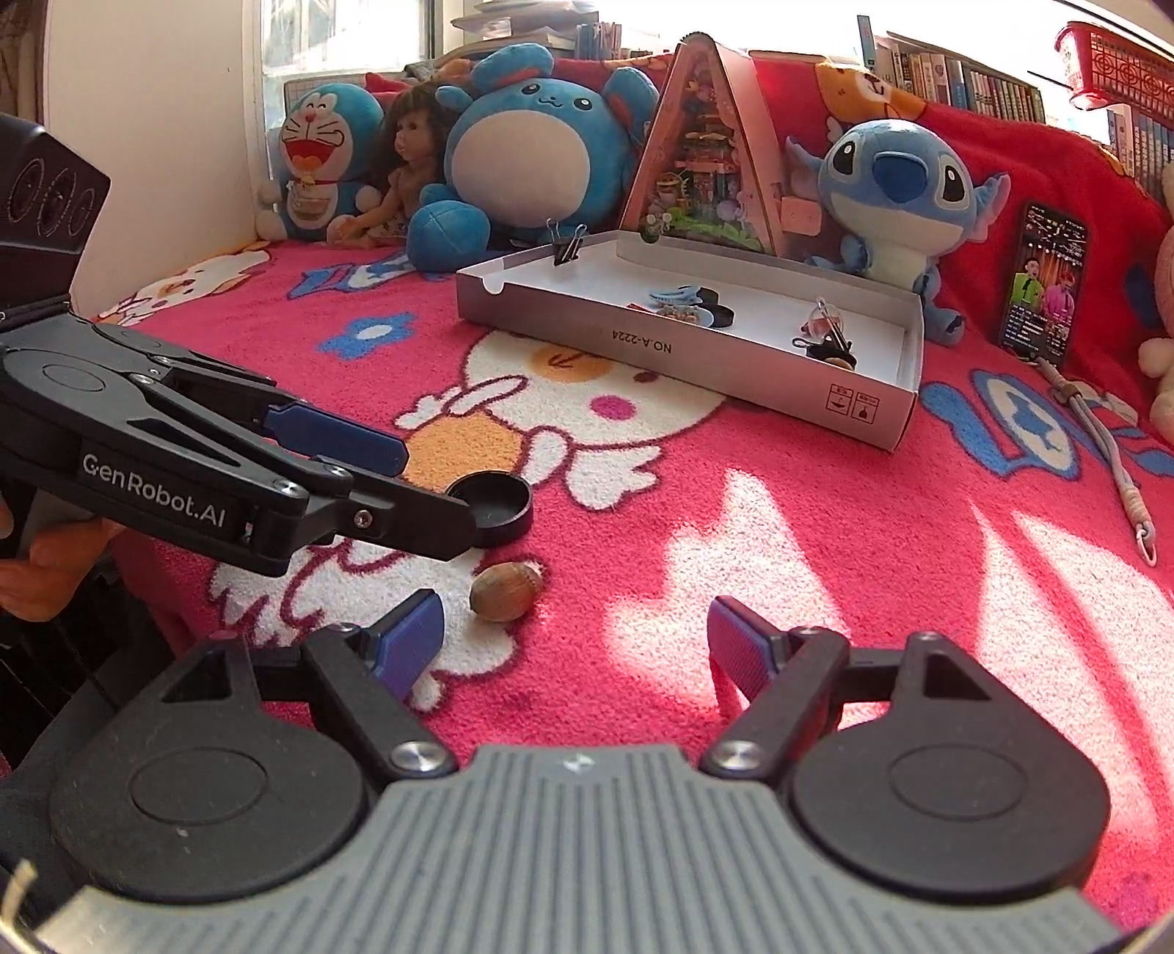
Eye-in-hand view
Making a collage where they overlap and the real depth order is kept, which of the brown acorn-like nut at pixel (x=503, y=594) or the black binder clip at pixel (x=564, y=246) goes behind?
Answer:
the black binder clip
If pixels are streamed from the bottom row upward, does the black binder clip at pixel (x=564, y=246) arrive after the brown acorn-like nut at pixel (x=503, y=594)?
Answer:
yes
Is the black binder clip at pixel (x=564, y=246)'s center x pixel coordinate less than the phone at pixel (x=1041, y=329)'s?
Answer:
yes
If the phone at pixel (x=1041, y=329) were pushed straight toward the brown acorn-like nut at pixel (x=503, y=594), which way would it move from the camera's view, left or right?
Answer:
left
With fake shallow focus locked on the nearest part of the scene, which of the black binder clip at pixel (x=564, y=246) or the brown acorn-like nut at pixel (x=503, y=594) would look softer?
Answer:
the black binder clip
